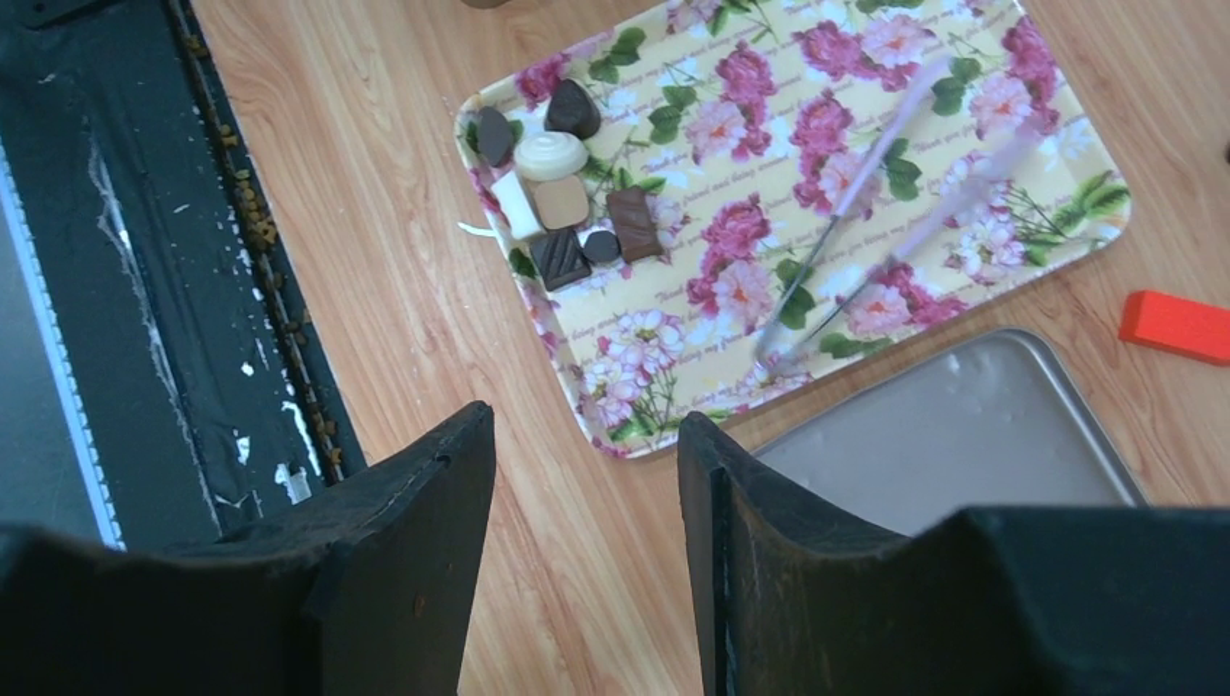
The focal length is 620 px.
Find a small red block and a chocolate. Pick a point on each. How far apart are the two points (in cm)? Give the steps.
Small red block: pixel (1177, 325), depth: about 30.0 cm
Chocolate: pixel (575, 116), depth: about 32.8 cm
Offset in the image plane: about 31.5 cm
Depth offset = 32.8 - 30.0 = 2.8 cm
Distance = sqrt(offset in the image plane^2 + depth offset^2) = sqrt(31.5^2 + 2.8^2) = 31.6 cm
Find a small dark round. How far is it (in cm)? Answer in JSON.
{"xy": [604, 242], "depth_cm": 32.5}
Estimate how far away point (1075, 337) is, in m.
0.32
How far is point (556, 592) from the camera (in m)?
0.32
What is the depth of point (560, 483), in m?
0.33
